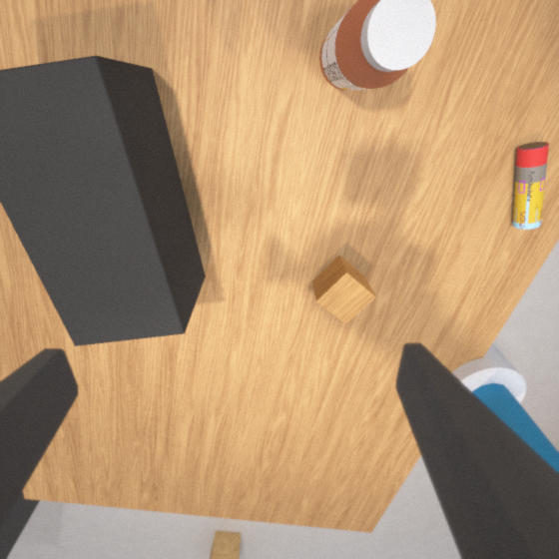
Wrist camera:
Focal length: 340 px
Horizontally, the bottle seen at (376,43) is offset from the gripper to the right.
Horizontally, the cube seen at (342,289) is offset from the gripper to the right.
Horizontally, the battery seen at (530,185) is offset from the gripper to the right.
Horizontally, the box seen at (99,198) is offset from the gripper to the left.
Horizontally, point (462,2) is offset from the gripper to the right.
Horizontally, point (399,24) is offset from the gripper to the right.
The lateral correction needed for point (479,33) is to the right.
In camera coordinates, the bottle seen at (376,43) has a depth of 0.15 m.
